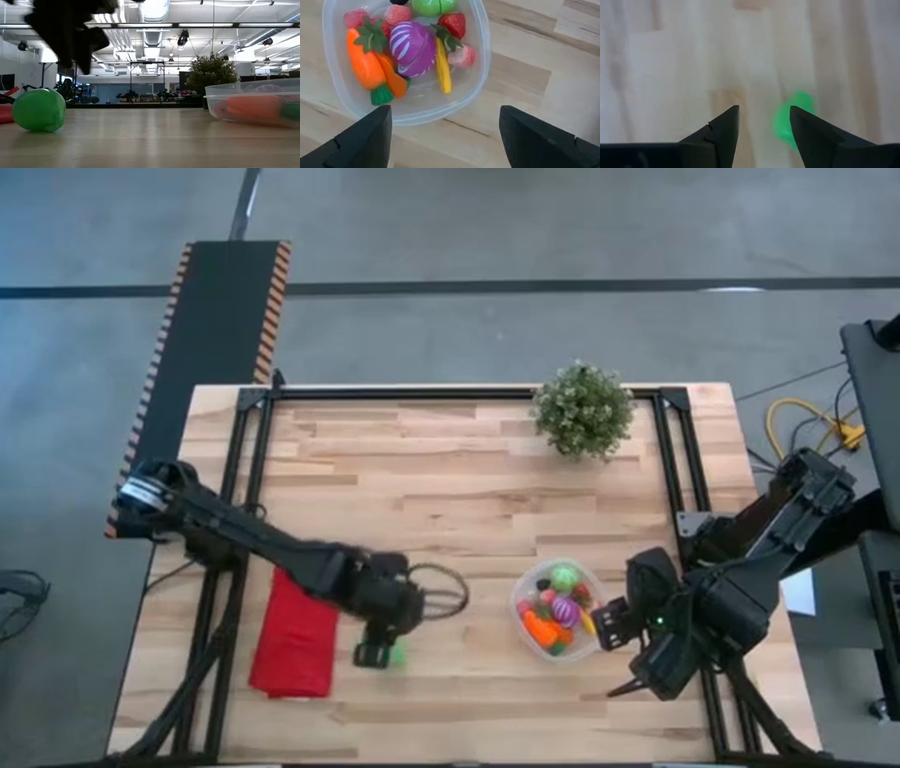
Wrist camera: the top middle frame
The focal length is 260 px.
What's the approach-axis offset to the orange carrot seen at (369, 66) from the fingertips in centimeters? Round it. Write numbers in words. Sixteen centimetres
How far to the left or right of where the gripper is pointing is the orange carrot seen at (369, 66) in centimeters? Round it. Write numbers in words. Seven centimetres to the left
